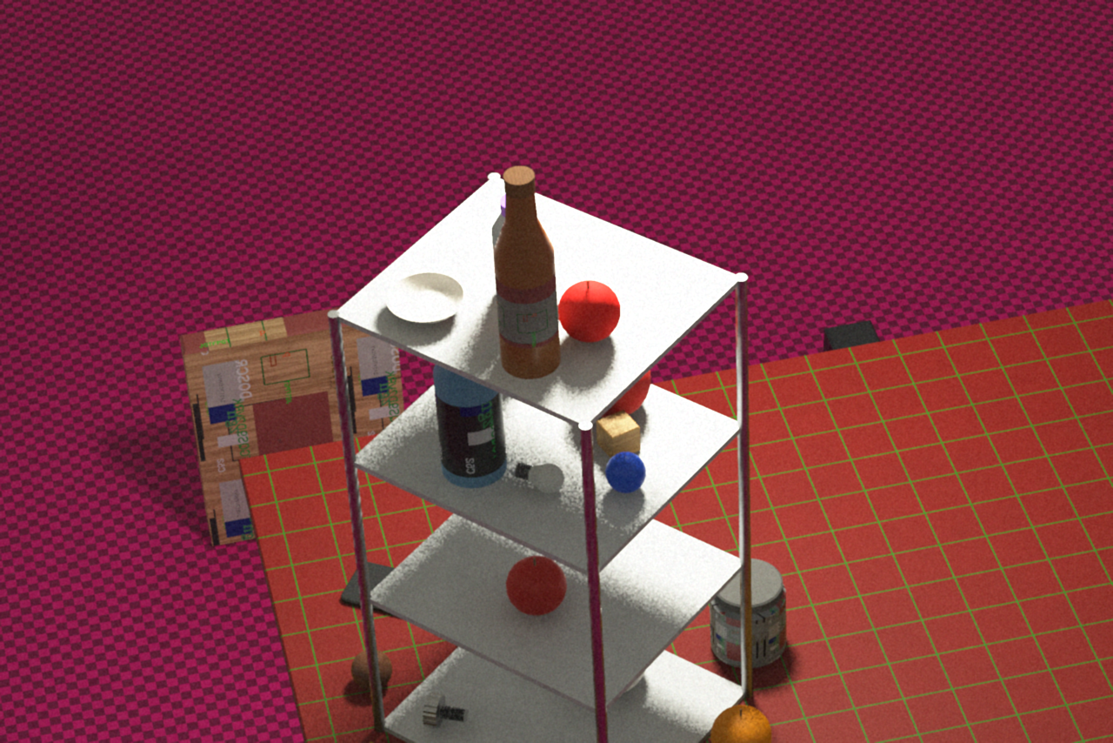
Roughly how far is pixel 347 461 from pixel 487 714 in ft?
1.385

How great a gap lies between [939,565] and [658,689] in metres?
0.387

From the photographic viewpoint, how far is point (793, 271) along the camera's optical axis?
595.9cm

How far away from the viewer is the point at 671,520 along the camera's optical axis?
13.858 feet

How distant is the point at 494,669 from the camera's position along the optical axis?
4.036m

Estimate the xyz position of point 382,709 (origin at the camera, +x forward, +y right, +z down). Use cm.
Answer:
(395.8, -19.6, 37.9)

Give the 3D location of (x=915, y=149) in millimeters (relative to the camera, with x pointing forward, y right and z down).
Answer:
(6203, 631, -391)

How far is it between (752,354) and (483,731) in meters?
1.929

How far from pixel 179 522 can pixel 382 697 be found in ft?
5.430

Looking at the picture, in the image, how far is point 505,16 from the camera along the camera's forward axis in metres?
6.574

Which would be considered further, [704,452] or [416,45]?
[416,45]

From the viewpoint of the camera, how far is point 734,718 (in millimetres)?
3885

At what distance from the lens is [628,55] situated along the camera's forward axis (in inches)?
254.34

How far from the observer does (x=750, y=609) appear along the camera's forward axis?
3.907 metres

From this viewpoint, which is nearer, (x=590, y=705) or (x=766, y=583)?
(x=590, y=705)

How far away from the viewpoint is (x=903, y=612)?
4.087 meters
